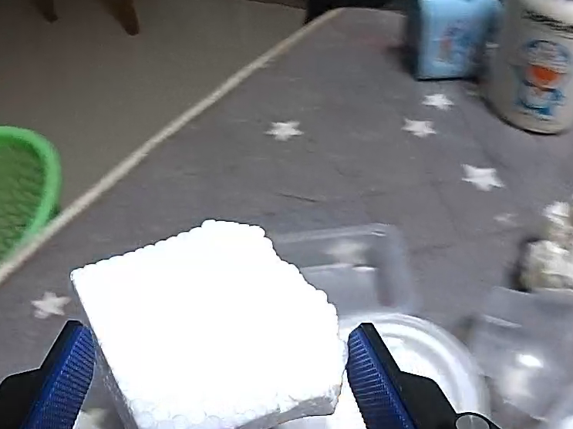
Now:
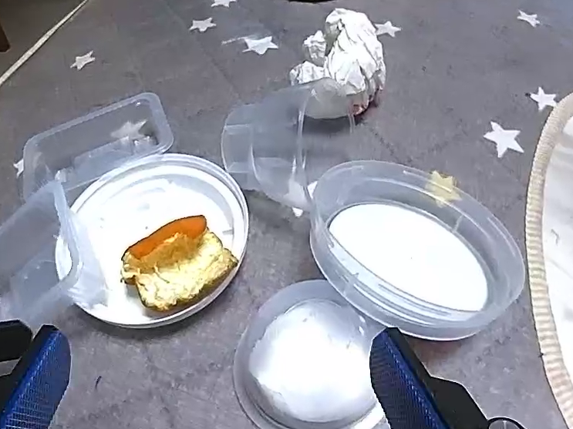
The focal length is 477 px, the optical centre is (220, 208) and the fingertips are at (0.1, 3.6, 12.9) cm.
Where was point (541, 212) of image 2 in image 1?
out of view
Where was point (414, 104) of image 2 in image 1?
out of view
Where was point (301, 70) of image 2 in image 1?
[546, 252]
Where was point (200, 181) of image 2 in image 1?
[436, 353]
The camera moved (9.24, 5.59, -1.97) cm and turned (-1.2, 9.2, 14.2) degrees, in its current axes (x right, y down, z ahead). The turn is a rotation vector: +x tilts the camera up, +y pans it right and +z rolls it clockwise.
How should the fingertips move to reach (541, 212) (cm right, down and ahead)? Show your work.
Same point in image 1: out of view, so can't triangulate
Estimated depth: about 20.8 cm
Right of the camera: about 16.8 cm
Down from the camera: about 0.2 cm
From the fingertips = (right, down, depth) - fingertips = (16.8, 0.2, 20.8) - (0.1, 3.6, 12.9) = (16.7, -3.4, 7.9) cm
Would the fingertips close on that exact spot? no
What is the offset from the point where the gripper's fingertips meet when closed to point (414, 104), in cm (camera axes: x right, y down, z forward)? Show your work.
Same point in image 1: out of view, so can't triangulate
Estimated depth: about 27.4 cm
Right of the camera: about 12.1 cm
Down from the camera: about -6.5 cm
From the fingertips = (right, down, depth) - fingertips = (12.1, -6.5, 27.4) - (0.1, 3.6, 12.9) = (12.0, -10.1, 14.5) cm
Would the fingertips close on that exact spot? no
